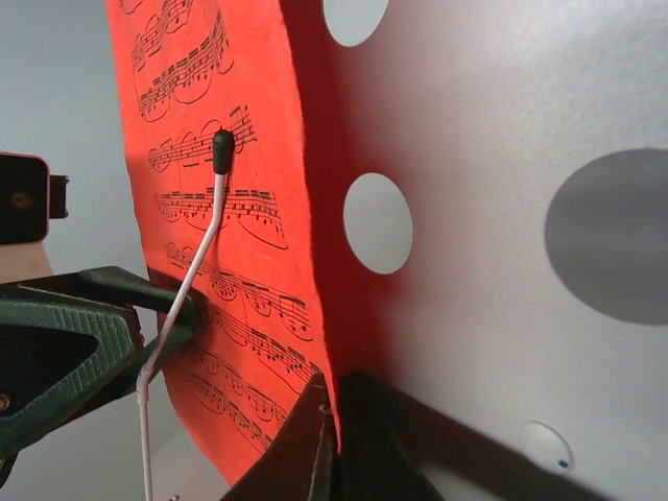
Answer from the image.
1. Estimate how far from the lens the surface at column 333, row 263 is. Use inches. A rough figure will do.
roughly 4 in
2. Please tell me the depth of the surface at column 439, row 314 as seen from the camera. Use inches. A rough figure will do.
roughly 3 in
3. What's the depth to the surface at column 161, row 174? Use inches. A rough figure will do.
roughly 7 in
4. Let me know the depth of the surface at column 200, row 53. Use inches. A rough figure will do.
roughly 5 in
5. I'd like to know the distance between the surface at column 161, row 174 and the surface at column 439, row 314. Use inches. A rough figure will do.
roughly 6 in
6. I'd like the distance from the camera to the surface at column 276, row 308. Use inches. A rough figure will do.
roughly 5 in
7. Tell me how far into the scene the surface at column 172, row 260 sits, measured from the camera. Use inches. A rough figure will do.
roughly 7 in
